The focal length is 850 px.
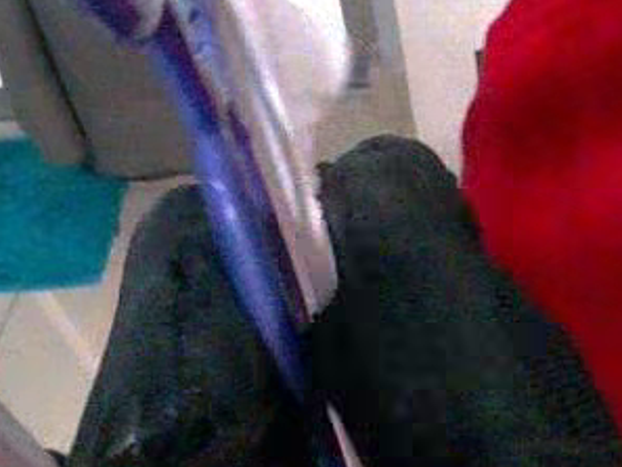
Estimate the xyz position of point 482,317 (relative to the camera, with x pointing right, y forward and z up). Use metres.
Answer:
(0.013, 0.064, -0.006)

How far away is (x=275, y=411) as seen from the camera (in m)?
0.065

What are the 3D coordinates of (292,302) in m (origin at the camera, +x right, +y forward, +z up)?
(-0.002, 0.068, -0.005)

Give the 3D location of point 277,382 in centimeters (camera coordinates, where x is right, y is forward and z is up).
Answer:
(-0.3, 6.7, -1.1)

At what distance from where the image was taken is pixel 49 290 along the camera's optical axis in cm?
107.4

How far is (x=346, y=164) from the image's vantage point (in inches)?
3.11

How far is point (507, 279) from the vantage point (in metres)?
0.070

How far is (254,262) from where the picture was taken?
0.221ft

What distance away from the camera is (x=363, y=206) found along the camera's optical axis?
0.072 metres

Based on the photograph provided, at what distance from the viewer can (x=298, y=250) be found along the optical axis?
2.75 inches

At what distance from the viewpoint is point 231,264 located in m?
0.068

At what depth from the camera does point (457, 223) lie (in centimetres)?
7.3

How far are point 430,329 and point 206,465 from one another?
0.061ft
